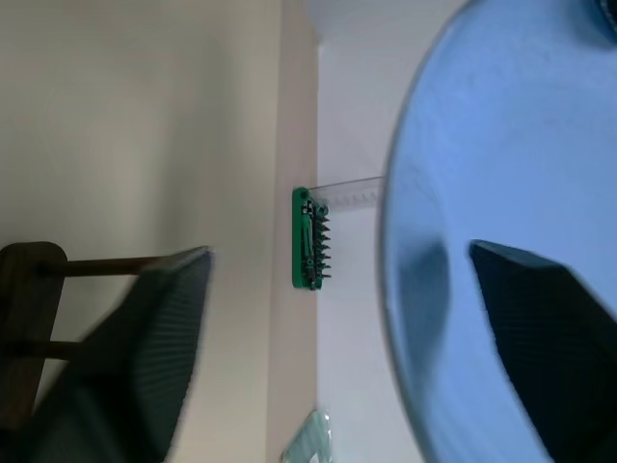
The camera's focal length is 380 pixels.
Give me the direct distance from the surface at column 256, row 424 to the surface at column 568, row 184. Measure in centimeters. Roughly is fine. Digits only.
38

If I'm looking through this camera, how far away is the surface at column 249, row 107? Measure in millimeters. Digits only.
438

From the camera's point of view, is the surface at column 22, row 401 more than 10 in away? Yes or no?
No.

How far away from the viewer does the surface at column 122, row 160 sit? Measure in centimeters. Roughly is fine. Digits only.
25

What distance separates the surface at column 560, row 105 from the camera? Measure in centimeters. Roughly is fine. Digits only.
14

